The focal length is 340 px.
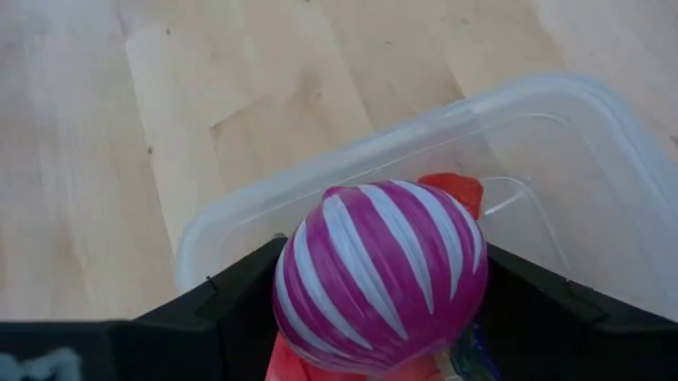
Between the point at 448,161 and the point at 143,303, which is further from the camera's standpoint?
the point at 143,303

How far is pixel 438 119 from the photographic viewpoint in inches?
6.88

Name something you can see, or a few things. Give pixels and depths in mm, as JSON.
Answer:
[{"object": "striped ball", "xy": [380, 277], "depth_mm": 65}]

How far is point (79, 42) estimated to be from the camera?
0.860 ft

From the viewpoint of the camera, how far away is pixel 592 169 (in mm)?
151

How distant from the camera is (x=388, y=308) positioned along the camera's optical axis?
0.215ft

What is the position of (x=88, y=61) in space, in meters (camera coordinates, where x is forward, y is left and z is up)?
(0.256, 0.190, 0.099)

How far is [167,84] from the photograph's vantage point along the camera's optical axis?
230 millimetres

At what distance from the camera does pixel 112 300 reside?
0.21 metres

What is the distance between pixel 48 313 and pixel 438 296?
274 millimetres

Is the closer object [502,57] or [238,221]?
[502,57]

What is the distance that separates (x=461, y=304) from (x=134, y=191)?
22.2 centimetres

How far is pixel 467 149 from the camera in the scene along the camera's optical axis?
168 mm

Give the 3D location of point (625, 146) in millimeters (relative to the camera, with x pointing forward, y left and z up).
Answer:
(149, -125, 20)

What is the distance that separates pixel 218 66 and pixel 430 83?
13.5 centimetres

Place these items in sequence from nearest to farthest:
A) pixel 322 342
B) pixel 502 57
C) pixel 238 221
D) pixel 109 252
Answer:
pixel 322 342 < pixel 502 57 < pixel 238 221 < pixel 109 252

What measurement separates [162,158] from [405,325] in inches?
8.09

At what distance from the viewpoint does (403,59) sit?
0.609 ft
